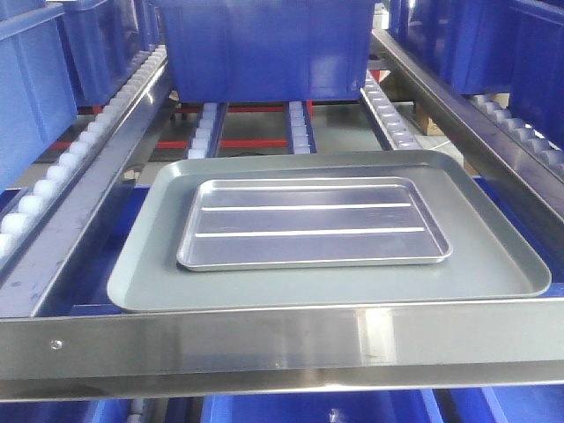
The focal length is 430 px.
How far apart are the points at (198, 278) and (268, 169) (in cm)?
20.4
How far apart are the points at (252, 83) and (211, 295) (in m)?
0.48
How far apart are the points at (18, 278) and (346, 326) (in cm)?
26.2
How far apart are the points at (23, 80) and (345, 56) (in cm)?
47.2
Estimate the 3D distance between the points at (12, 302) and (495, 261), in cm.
39.0
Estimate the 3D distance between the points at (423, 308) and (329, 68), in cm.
51.5
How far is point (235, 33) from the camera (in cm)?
69.7
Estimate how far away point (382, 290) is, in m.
0.35
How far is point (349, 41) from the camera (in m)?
0.71
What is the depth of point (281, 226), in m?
0.42
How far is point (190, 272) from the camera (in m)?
0.37
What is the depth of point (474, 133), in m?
0.56
